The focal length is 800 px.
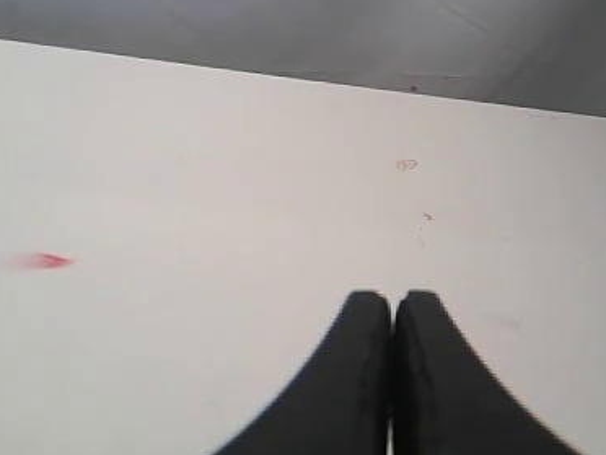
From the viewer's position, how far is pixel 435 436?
78 millimetres

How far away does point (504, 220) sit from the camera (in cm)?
53.1

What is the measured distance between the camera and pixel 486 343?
0.43 m

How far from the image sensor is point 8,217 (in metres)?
0.49

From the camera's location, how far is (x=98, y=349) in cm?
40.6

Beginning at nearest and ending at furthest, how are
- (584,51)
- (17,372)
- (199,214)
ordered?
(17,372), (199,214), (584,51)

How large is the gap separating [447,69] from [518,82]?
0.306 feet

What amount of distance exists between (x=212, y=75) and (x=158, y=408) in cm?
36.9

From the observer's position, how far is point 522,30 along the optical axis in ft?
3.10

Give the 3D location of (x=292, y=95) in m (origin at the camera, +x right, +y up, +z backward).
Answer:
(-0.009, 0.110, -0.664)

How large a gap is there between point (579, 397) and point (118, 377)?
0.737 feet

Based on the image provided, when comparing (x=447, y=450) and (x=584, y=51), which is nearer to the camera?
(x=447, y=450)

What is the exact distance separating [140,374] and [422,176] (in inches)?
10.28

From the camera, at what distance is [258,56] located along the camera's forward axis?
99.3 cm

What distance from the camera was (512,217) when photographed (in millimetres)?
536

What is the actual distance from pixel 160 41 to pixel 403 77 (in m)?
0.30

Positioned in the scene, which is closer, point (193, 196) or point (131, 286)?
point (131, 286)

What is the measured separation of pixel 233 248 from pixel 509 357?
0.17 meters

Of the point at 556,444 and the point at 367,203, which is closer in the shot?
the point at 556,444

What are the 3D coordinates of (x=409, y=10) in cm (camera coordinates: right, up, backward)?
(12.8, 26.1, -94.6)

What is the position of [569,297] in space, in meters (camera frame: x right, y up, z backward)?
(0.157, -0.042, -0.468)

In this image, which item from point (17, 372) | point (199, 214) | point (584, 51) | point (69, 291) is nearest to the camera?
point (17, 372)

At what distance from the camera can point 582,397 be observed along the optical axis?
1.318 feet
